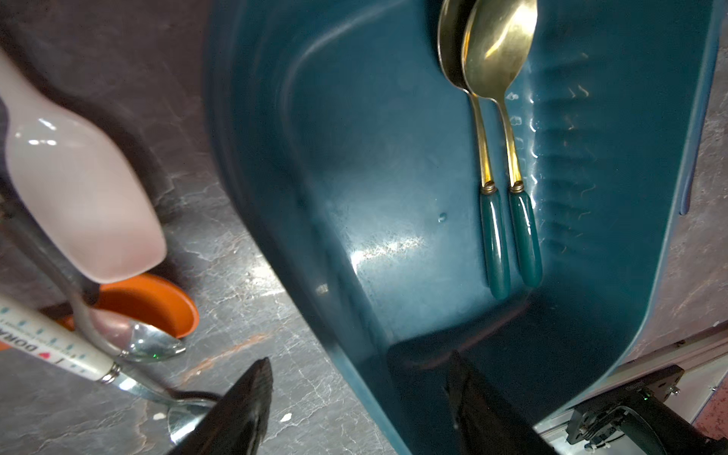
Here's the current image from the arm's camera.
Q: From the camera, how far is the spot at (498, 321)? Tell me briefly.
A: 19.9 cm, roughly.
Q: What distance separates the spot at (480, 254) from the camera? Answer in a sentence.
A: That's 17.8 cm.
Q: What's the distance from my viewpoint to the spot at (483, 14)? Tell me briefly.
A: Roughly 11.2 cm from the viewpoint.
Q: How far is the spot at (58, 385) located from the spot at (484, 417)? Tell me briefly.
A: Best guess: 20.2 cm.
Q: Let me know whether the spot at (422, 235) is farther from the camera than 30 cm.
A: no
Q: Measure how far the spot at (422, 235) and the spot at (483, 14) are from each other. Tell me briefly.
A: approx 10.5 cm
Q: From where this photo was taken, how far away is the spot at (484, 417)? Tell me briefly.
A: Roughly 6.9 cm from the viewpoint.
